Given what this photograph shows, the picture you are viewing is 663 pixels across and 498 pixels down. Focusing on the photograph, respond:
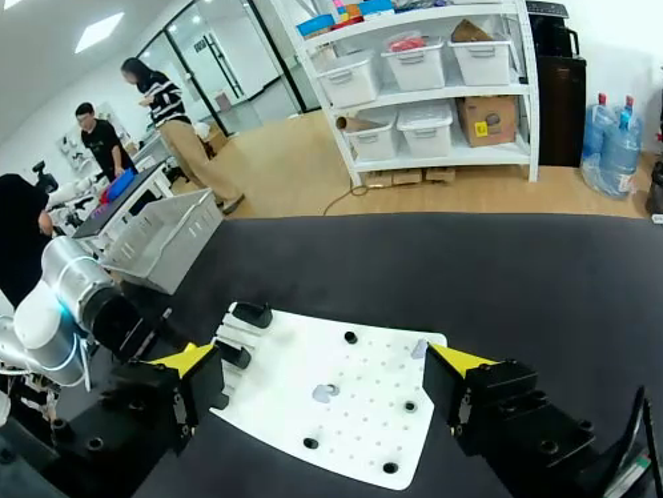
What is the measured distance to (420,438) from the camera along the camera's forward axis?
0.196 meters

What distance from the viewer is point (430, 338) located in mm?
256

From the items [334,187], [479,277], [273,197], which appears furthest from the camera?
[273,197]

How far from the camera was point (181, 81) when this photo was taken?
11.266 ft

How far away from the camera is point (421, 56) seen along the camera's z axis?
1029 millimetres

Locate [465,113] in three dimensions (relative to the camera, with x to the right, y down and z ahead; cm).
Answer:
(73.0, -74.2, 129.0)

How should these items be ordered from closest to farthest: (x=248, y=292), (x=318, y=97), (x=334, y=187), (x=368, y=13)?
(x=248, y=292), (x=368, y=13), (x=318, y=97), (x=334, y=187)

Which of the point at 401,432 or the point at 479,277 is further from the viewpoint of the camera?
the point at 479,277

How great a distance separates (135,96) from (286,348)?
191.84 inches

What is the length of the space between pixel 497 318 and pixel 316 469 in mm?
233

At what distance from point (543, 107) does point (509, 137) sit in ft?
0.994

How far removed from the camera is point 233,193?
2282 millimetres

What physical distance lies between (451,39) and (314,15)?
894mm

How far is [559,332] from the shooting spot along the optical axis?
203 mm

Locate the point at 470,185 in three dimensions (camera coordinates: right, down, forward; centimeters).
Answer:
(80.4, -36.8, 146.4)

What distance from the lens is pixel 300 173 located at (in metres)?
2.269

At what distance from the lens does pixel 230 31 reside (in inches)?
107.17

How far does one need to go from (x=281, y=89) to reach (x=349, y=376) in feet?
12.575

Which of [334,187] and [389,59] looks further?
[334,187]

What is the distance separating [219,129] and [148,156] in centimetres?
112.5

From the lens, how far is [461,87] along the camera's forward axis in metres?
1.095

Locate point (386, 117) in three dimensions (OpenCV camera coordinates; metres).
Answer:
(0.326, -0.778, 1.522)

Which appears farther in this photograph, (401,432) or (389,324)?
(389,324)
